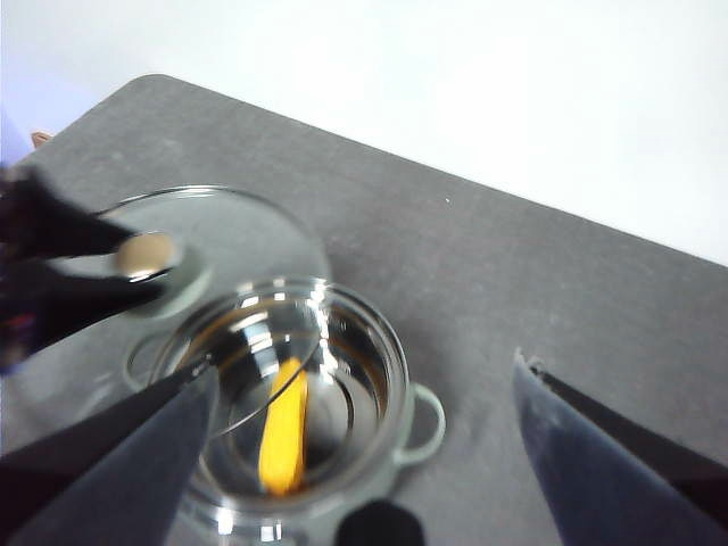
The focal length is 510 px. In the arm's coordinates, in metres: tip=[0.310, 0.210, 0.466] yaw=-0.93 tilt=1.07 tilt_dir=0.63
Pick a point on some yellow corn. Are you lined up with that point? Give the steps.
Yellow corn: at (281, 446)
Spot straight below the gripper: below the picture
Offset right in the picture ≈ -0.072 m
Offset up in the picture ≈ 0.114 m
Picture right, in the arm's axes = (cos(yaw), sin(yaw)) = (cos(-0.93), sin(-0.93)) = (0.598, -0.802)
Picture up, in the arm's axes = (-sin(yaw), cos(yaw)) = (0.802, 0.598)
Move = offset right × picture right + offset up × picture up = -0.072 × (0.598, -0.802) + 0.114 × (0.802, 0.598) = (0.048, 0.126) m
New position = tip + move = (0.310, 0.210) + (0.048, 0.126) = (0.358, 0.336) m
Distance to move = √(0.048² + 0.126²) = 0.135 m
Lined up (within 0.02 m)? 0.135 ≥ 0.02, so no
